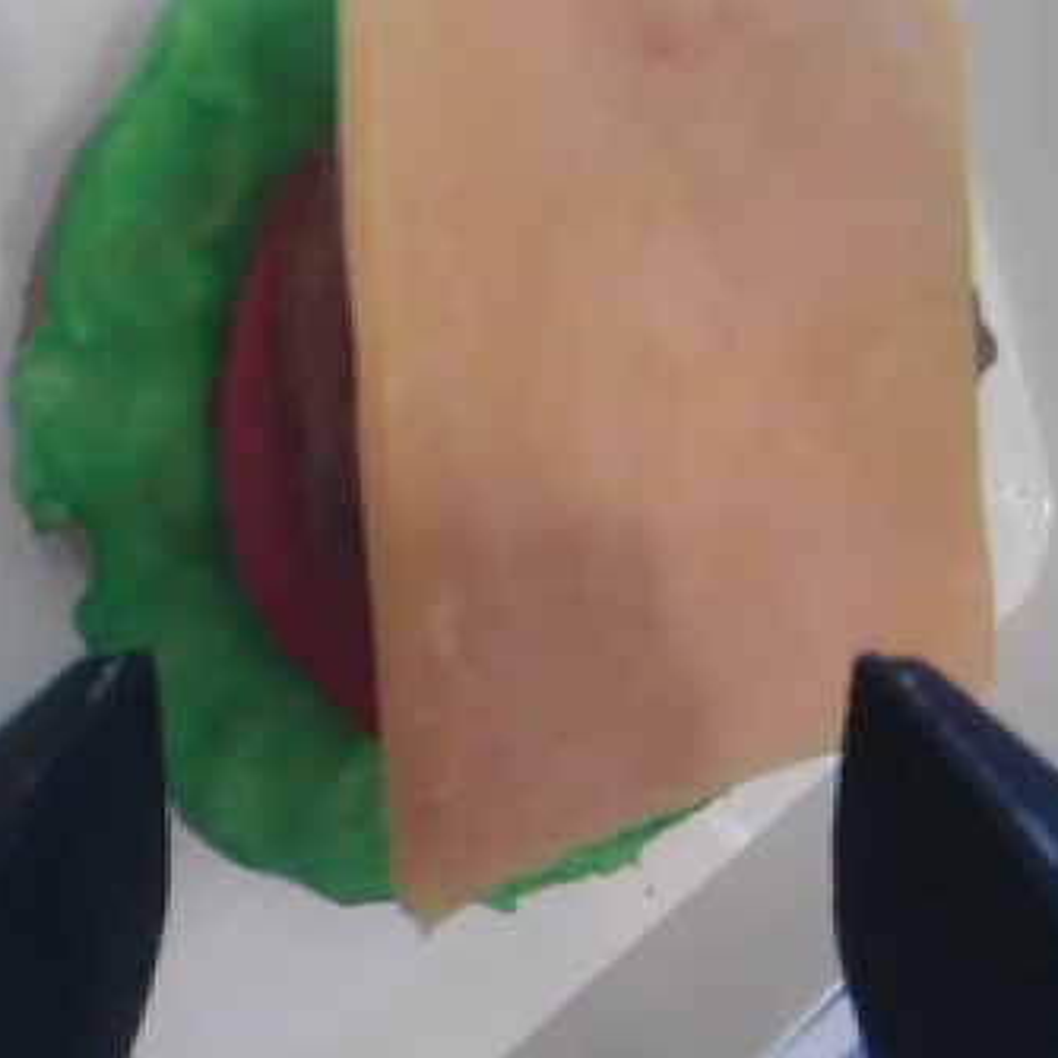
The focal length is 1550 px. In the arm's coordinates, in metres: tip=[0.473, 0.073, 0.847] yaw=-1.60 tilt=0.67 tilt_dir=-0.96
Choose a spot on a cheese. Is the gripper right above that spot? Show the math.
Cheese: at (666, 397)
Going straight down, the gripper lands at: (430, 688)
Error right in the image ≈ 0.025 m
Error up in the image ≈ 0.025 m
Image right, in the arm's axes = (cos(yaw), sin(yaw)) = (cos(-1.60), sin(-1.60)) = (-0.029, -1.000)
Image up, in the arm's axes = (-sin(yaw), cos(yaw)) = (1.000, -0.029)
Move = error right × image right + error up × image up = 0.025 × (-0.029, -1.000) + 0.025 × (1.000, -0.029) = (0.024, -0.026) m
New position = tip + move = (0.473, 0.073) + (0.024, -0.026) = (0.497, 0.047) m
Distance to move = √(0.024² + (-0.026)²) = 0.035 m
Lined up (within 0.02 m)? 0.035 ≥ 0.02, so no
